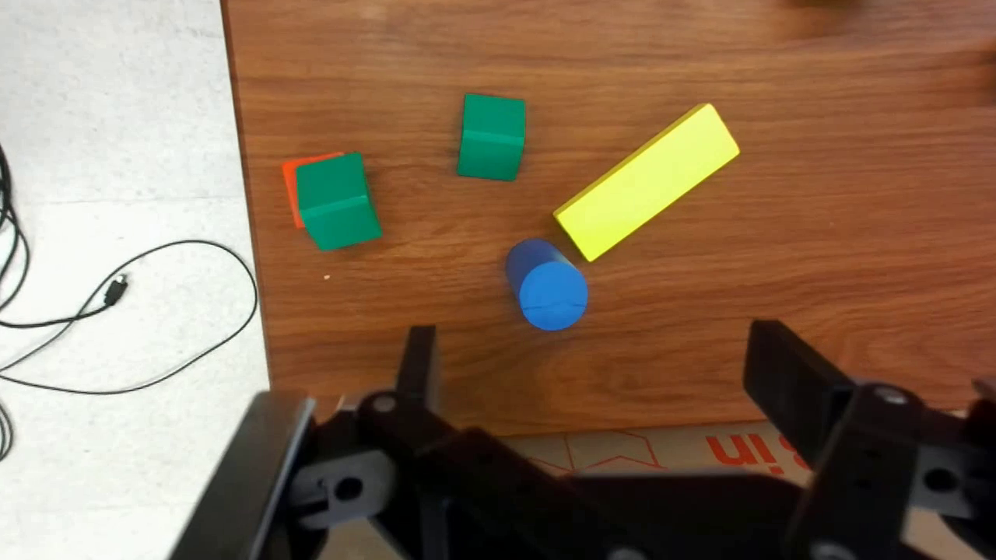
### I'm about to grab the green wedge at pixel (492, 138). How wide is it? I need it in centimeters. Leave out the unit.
3.0

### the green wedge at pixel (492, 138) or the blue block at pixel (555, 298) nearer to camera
blue block

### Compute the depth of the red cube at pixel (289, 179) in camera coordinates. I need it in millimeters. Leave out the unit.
259

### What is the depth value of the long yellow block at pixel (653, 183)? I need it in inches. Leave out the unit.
11.1

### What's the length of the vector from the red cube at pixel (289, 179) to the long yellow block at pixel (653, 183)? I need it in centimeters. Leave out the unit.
17.2

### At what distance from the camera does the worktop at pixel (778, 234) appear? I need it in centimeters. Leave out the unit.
31.1

